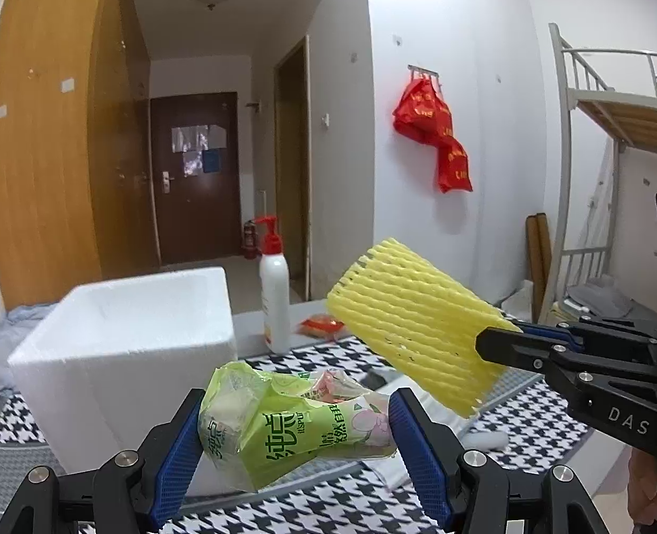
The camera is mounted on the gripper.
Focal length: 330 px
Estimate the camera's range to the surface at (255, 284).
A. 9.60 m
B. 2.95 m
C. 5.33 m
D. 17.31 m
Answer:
B
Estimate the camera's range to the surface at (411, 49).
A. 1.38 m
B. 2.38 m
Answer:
A
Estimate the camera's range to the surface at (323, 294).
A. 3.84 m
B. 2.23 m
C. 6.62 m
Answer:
B
